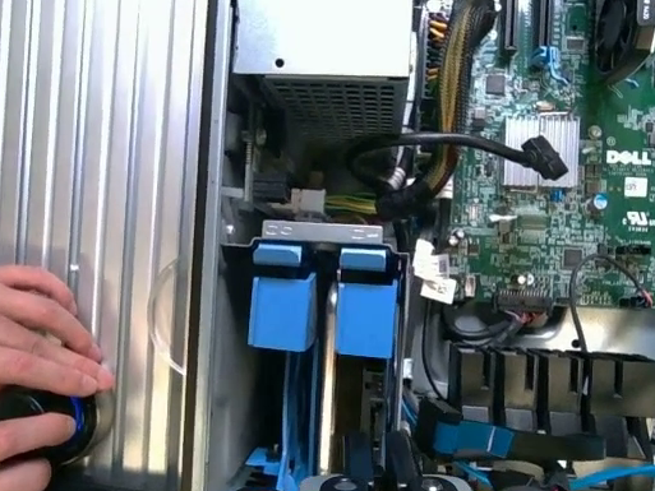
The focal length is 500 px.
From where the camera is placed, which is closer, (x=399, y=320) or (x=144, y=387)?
(x=399, y=320)

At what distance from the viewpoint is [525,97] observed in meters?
0.314

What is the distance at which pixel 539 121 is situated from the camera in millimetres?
305

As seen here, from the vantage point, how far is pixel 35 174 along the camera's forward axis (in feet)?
1.229

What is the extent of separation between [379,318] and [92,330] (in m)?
0.266

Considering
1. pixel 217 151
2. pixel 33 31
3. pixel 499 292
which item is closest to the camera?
pixel 217 151

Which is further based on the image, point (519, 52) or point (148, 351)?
point (148, 351)

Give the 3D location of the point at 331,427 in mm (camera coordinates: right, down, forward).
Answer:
(2, 69, 187)

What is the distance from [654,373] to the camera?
8.99 inches

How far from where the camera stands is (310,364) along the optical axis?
207 millimetres

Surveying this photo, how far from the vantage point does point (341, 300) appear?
0.182 meters

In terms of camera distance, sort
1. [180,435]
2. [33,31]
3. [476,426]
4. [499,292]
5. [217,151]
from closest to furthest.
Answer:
[476,426] < [217,151] < [499,292] < [180,435] < [33,31]

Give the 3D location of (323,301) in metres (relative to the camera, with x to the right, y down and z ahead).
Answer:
(-0.001, 0.022, 0.196)

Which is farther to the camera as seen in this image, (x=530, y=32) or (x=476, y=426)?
(x=530, y=32)

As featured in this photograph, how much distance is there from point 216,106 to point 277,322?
0.080 meters

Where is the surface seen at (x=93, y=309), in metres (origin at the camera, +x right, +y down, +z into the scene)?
(-0.169, 0.046, 0.366)

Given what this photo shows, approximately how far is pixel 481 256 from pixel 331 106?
0.155 meters

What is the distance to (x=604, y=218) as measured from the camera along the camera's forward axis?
30.5cm

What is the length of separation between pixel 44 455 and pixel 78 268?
0.420 feet

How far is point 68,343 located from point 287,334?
0.222 meters

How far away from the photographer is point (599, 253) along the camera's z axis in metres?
0.303

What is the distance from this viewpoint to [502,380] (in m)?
0.236

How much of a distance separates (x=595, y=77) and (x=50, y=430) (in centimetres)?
39.9
